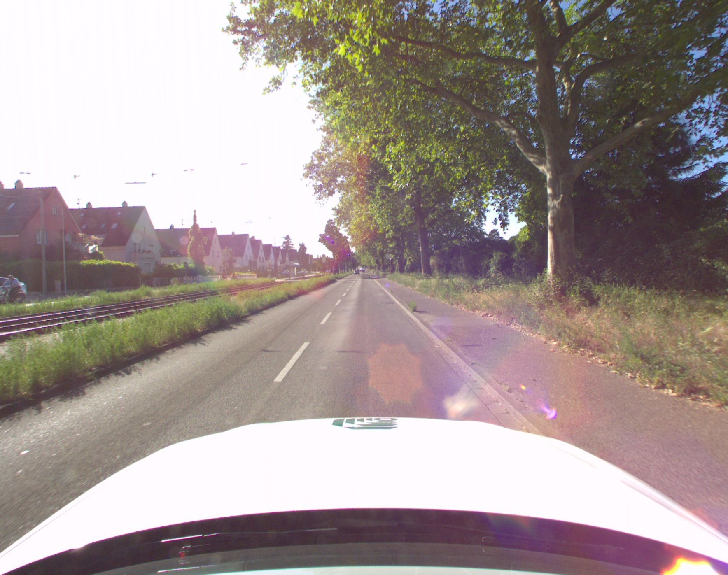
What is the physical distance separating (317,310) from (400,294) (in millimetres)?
8176

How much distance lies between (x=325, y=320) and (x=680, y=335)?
9.02 metres

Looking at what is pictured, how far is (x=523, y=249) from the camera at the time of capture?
27006 millimetres

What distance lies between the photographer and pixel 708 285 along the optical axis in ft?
38.1

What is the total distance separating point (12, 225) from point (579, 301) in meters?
45.7

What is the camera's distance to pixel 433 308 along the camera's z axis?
14830 mm

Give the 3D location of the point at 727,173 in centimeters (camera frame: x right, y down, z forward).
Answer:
(1477, -458, 1616)

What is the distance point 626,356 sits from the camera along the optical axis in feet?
17.0

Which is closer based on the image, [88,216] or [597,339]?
[597,339]

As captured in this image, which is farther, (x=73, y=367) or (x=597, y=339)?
(x=597, y=339)

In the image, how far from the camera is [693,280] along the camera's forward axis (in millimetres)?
12074

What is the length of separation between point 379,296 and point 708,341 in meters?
18.4

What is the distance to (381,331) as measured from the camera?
10.2 m

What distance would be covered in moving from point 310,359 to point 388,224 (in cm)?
3166

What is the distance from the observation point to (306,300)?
835 inches

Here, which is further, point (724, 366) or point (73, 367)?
point (73, 367)

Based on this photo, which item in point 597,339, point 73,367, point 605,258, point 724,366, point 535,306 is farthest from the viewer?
point 605,258

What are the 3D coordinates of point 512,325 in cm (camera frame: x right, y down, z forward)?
(346, 85, 942)

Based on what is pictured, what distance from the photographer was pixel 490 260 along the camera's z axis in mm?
31540

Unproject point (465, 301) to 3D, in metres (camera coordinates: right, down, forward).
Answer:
(3.61, 0.45, 14.35)

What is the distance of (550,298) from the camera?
366 inches

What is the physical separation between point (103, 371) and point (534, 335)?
25.4 ft

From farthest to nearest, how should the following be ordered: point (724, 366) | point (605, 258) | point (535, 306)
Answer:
1. point (605, 258)
2. point (535, 306)
3. point (724, 366)
